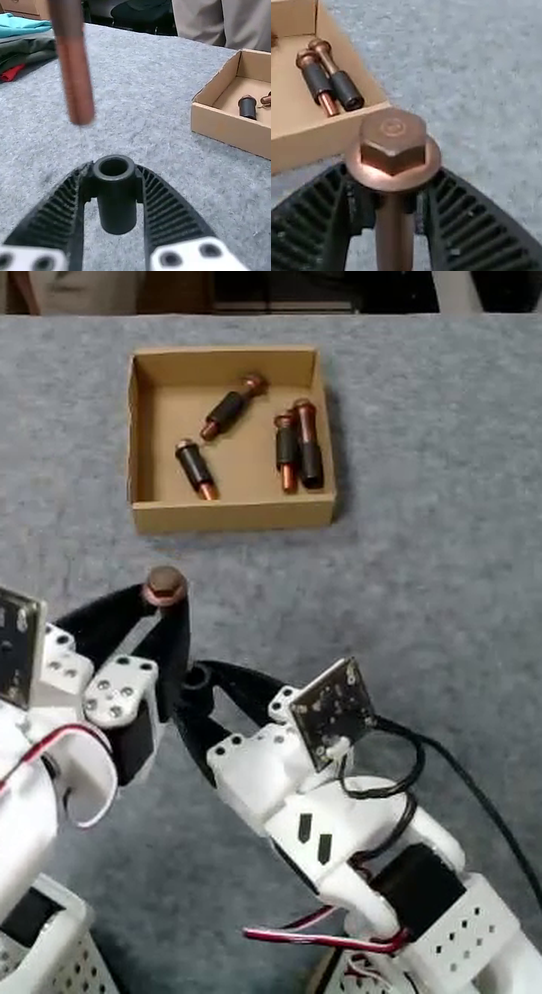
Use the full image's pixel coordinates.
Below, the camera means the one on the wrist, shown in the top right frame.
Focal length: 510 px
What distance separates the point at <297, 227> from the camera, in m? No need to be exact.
It's roughly 0.10 meters from the lens.
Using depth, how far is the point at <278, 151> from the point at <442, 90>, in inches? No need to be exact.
7 inches or so.
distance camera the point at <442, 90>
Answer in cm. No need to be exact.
About 47 centimeters from the camera.
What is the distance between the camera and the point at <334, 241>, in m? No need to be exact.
Approximately 0.10 meters.
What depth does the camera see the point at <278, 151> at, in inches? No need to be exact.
The depth is 14 inches.
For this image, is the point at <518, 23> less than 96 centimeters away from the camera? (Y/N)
Y
